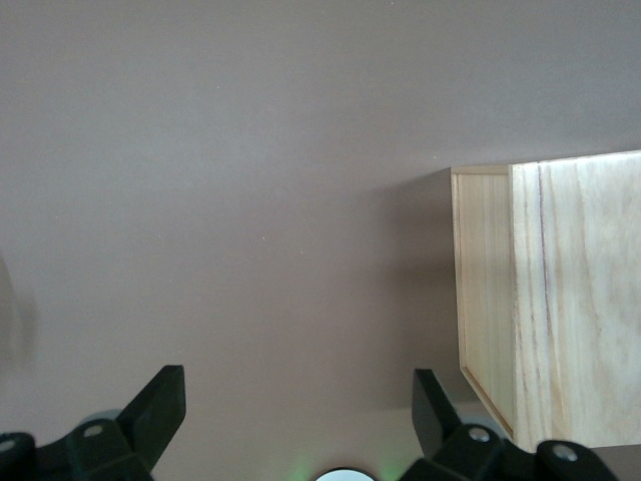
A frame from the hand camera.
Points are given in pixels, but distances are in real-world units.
[request] How long would a straight line from the spot at column 486, row 430 to the spot at column 137, row 104 be? Reply in plain English.
[reply] Around 65.7 cm, point to point.
[request] Would the spot at column 617, row 338 be more than 20 cm from the camera in this shot? (Y/N)
[reply] Y
[request] Does the spot at column 91, row 239 fall at a range of less than 110 cm from the camera? (Y/N)
[reply] Y
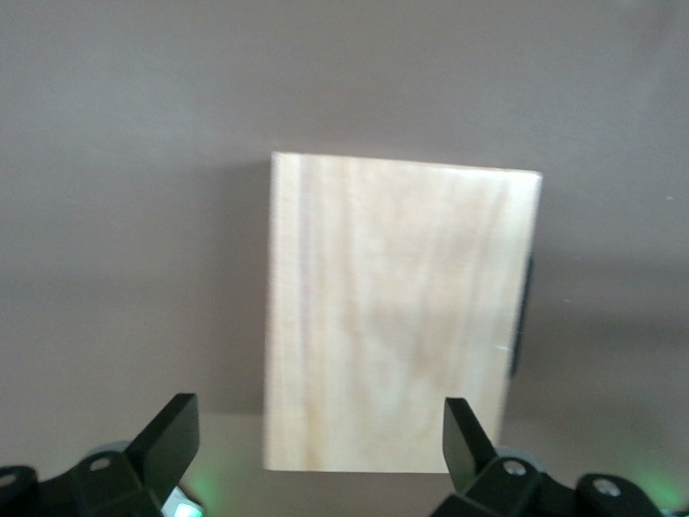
[request] How long would a straight line from the spot at column 429, row 498 to the spot at column 517, row 460 be? Reply in plain English.
[reply] Around 73.4 cm, point to point.
[request] Would the spot at column 131, row 251 be more than 80 cm from the camera in this shot? (Y/N)
[reply] N
[request] Does the spot at column 446, row 375 fall at a range of less than 81 cm from the camera? (Y/N)
[reply] Y
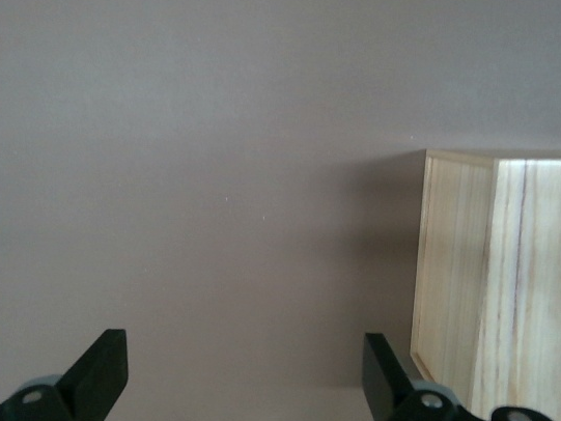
[request] How long would a straight line from the spot at column 436, row 334 to the spot at column 303, row 404 be? Reply in plain English.
[reply] Around 27.4 cm, point to point.
[request] Would the spot at column 436, row 334 be more than 140 cm from the camera in this shot? (Y/N)
[reply] N
[request] Does the spot at column 341, row 167 fall at a range of less than 100 cm from the camera? (Y/N)
[reply] Y
